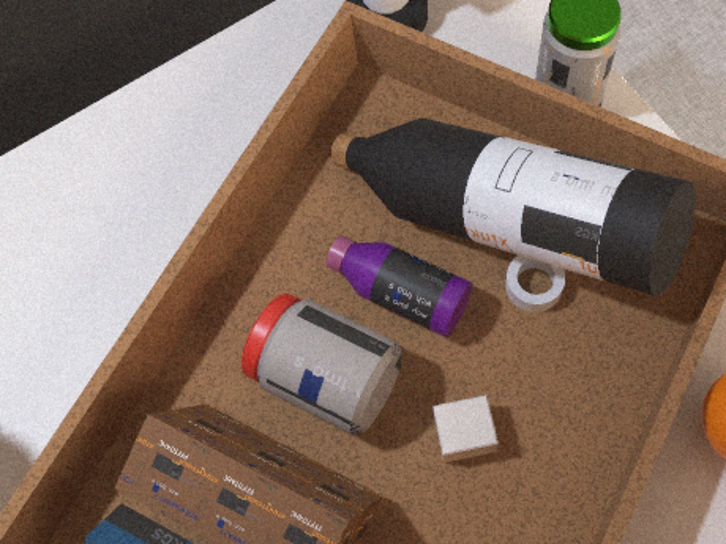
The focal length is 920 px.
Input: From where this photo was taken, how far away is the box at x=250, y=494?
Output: 636 mm
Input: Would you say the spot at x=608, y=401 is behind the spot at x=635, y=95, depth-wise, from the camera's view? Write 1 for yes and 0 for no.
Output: 0
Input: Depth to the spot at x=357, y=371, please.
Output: 686 mm
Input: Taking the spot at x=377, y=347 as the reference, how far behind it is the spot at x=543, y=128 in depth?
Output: 117 mm
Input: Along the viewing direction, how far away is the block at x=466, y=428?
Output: 709 mm
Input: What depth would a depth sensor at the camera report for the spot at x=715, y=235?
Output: 786 mm
